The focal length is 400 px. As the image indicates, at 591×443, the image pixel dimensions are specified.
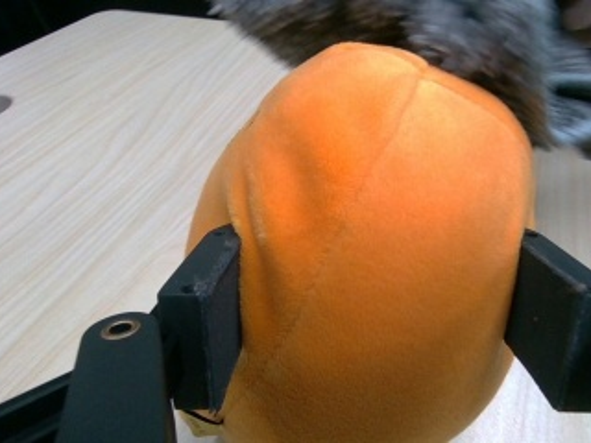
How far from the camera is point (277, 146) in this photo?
0.272ft

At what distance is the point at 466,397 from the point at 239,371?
50mm

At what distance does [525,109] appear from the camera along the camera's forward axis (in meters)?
0.104

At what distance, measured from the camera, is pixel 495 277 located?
0.259 ft

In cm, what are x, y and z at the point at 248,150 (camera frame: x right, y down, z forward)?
(-1.0, -1.5, 8.8)

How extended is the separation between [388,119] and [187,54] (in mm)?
414

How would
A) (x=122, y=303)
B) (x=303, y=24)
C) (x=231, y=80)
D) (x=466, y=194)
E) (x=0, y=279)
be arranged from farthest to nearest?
1. (x=231, y=80)
2. (x=0, y=279)
3. (x=122, y=303)
4. (x=303, y=24)
5. (x=466, y=194)

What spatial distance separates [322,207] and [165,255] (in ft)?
0.596

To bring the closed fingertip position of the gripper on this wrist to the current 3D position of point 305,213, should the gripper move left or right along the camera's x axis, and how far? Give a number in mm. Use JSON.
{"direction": "left", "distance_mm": 19}

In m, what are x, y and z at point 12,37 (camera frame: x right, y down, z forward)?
(-0.946, -0.618, 1.438)

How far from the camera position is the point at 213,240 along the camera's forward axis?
85mm

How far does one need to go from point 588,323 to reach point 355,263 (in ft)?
0.134

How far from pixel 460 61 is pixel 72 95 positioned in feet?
1.279

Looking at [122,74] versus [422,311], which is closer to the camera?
[422,311]

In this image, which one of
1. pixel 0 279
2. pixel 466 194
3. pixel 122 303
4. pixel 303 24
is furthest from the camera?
pixel 0 279

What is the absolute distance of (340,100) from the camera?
0.079 metres

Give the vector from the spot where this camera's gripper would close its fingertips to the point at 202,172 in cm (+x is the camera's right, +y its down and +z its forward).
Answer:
(-8.6, -4.2, 18.0)

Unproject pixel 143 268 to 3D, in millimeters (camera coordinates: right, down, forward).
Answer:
(-85, 27, 234)

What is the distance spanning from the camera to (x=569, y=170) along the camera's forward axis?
0.848 feet

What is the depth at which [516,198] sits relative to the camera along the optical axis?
79mm

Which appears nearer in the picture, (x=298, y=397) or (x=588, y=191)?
(x=298, y=397)

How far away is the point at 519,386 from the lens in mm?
165

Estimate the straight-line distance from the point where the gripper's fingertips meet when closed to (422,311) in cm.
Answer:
3.8

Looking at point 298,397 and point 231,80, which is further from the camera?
point 231,80

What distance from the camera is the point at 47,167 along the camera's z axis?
31.2 cm

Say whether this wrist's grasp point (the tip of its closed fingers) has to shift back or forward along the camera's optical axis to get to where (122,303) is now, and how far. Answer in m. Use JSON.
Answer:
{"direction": "forward", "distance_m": 0.106}

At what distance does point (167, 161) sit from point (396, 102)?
25.6cm
